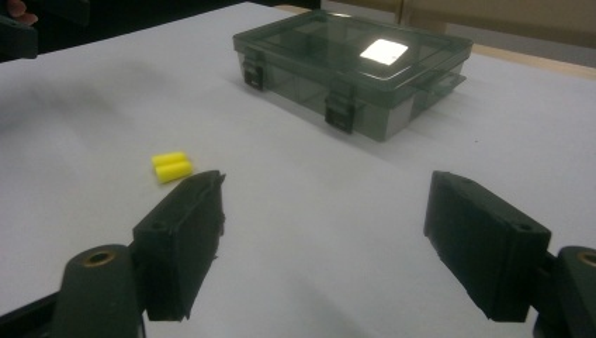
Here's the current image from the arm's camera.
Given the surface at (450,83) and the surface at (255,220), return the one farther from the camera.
The surface at (450,83)

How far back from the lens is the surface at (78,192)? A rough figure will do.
Around 220 mm

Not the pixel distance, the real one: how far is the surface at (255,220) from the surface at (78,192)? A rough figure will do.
Around 136 mm

